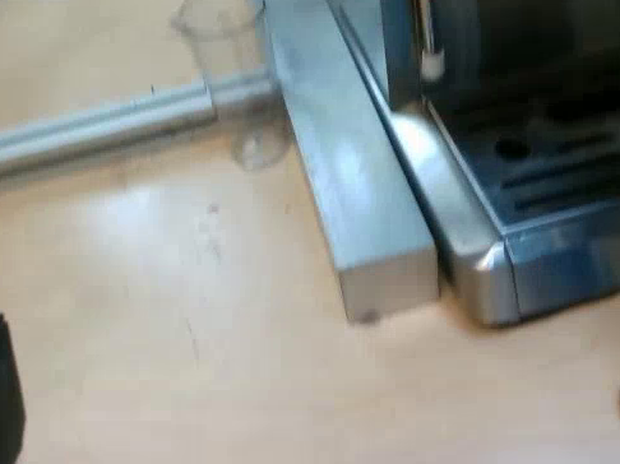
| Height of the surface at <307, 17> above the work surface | 5.0 cm |
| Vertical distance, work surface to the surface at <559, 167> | 5.6 cm |
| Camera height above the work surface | 35.0 cm |
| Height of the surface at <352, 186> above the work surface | 5.0 cm |
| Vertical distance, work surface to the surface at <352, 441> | 0.0 cm |
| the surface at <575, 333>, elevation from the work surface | 0.0 cm |
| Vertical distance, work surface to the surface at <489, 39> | 8.5 cm |
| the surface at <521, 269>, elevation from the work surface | 4.6 cm |
